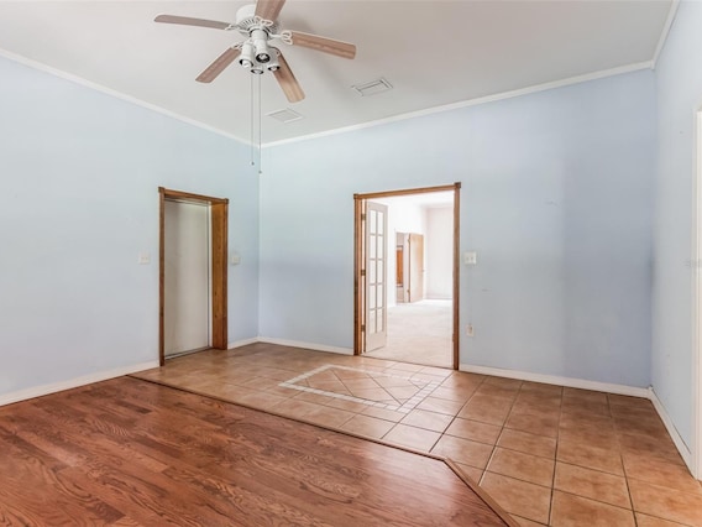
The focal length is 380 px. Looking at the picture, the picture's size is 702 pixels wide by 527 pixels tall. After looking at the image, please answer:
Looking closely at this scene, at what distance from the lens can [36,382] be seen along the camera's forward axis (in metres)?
3.29

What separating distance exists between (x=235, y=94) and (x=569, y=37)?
122 inches

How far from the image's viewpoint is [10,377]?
3.13 m

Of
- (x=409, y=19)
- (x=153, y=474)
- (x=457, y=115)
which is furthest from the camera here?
(x=457, y=115)

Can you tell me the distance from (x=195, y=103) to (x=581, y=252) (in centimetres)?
434

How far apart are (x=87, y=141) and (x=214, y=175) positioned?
1.58 m

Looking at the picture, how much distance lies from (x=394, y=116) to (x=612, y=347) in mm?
3366

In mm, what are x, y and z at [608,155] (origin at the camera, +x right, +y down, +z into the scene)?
(2387, -1005, 3653)

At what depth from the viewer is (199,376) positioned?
3987 millimetres

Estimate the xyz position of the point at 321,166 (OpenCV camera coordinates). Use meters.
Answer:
(-0.41, -1.36, 5.32)

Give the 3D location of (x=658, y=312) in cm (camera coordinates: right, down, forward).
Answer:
(254, 41, 328)

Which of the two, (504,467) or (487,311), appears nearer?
(504,467)

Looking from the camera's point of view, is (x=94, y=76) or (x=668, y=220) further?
(x=94, y=76)

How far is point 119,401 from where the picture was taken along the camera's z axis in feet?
10.6

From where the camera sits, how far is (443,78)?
3751mm

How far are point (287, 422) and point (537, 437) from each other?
1.78m

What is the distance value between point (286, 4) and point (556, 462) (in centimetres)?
344

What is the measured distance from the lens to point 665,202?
3064mm

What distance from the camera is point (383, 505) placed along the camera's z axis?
6.25 feet

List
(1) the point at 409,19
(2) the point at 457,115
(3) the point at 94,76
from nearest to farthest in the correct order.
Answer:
1. (1) the point at 409,19
2. (3) the point at 94,76
3. (2) the point at 457,115

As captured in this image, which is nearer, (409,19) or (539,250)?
(409,19)

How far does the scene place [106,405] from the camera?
10.3ft

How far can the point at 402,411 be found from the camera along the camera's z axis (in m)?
3.13
